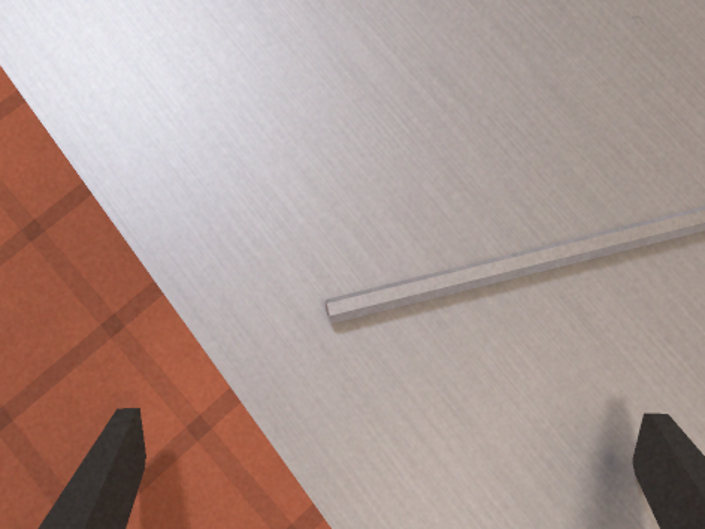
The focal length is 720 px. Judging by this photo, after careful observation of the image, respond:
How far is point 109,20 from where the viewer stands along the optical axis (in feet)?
0.50

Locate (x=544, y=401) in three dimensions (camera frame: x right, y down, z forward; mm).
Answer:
(35, 25, 135)

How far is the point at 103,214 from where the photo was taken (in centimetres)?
14.1

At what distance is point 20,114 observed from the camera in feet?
0.48

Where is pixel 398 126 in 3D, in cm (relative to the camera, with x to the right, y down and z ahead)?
(0.9, -2.8, 14.8)

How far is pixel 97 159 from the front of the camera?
144mm

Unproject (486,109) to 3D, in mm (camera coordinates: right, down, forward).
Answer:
(28, -32, 149)

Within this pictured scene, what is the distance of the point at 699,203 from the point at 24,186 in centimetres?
13.5

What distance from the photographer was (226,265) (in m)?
0.14

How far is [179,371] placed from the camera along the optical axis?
134 mm

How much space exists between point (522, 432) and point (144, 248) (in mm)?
79

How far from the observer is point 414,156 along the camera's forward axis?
5.75 inches

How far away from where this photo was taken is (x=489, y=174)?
0.14 meters

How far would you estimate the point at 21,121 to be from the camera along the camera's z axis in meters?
0.15
